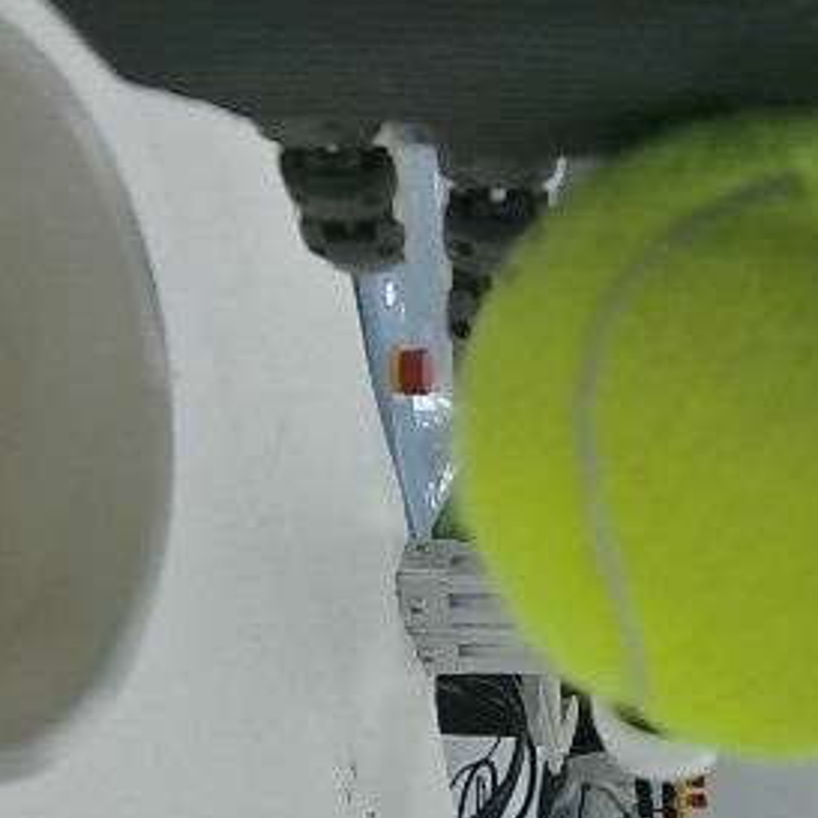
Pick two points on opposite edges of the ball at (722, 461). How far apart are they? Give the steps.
Actual size ≈ 4.7 cm
Edges: (633, 151), (807, 756)
Size in the image = √((807 − 633)² + (756 − 151)²) = 630 px
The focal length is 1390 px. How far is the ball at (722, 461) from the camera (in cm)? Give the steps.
Depth = focal length × actual size ÷ size in the image = 1390 × 4.7 ÷ 630 = 10.4 cm
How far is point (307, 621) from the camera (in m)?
0.55
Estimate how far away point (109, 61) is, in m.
0.09
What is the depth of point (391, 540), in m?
0.67
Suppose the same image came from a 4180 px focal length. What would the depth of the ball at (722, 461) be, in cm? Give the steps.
Depth = focal length × actual size ÷ size in the image = 4180 × 4.7 ÷ 630 = 31.2 cm
